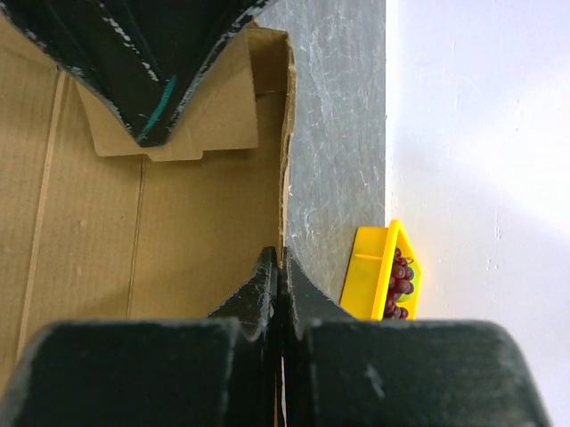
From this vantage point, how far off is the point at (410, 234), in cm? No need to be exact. 66 cm
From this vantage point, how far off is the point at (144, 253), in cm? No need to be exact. 19 cm
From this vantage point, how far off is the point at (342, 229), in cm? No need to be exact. 47 cm
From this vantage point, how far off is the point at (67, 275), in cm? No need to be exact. 17 cm
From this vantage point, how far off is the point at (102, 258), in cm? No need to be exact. 18 cm
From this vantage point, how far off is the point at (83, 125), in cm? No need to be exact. 17 cm
